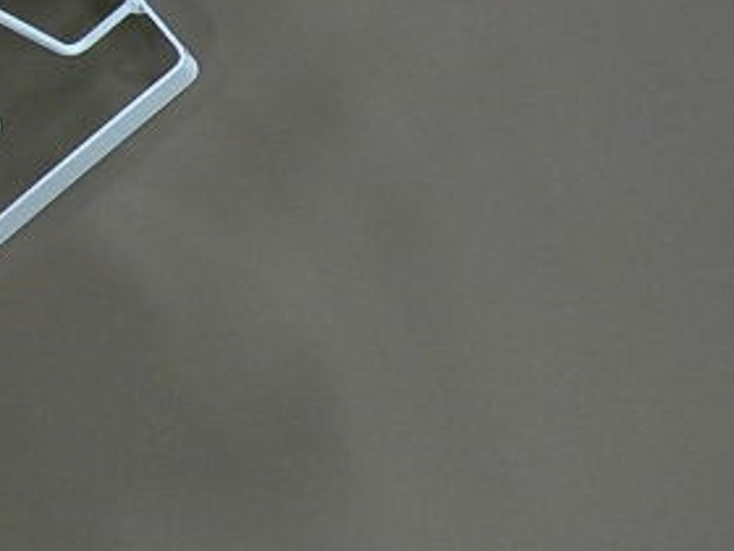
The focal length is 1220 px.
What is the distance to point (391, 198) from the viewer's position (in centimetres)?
38.4

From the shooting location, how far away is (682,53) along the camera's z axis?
37.2cm

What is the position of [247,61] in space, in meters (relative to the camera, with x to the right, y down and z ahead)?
(-0.038, -0.069, 0.398)

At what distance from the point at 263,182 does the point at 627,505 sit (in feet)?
0.496

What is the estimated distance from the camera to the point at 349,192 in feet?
1.270

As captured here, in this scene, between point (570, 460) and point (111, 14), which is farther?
point (111, 14)

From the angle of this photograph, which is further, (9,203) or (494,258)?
(9,203)

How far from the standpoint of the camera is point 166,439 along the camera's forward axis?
39.0 cm

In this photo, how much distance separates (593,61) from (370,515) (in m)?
0.156

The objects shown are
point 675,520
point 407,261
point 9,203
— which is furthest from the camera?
point 9,203

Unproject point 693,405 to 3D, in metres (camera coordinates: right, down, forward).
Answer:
(0.098, 0.039, 0.361)

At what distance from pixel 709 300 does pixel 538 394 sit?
0.059 metres

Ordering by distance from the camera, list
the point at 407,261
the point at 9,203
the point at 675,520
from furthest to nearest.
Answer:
the point at 9,203 → the point at 407,261 → the point at 675,520

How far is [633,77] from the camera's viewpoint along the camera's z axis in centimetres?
37.4

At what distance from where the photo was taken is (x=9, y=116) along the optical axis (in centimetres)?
40.9

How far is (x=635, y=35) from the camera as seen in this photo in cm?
37.5

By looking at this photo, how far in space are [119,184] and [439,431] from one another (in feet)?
0.428

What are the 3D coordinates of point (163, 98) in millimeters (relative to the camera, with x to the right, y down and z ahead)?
(-65, -57, 398)

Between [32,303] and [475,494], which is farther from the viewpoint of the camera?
[32,303]

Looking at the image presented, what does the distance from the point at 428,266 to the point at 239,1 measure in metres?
0.108

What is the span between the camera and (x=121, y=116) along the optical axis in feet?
1.281

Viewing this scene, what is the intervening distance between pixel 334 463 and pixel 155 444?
0.057m

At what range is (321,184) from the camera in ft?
1.277
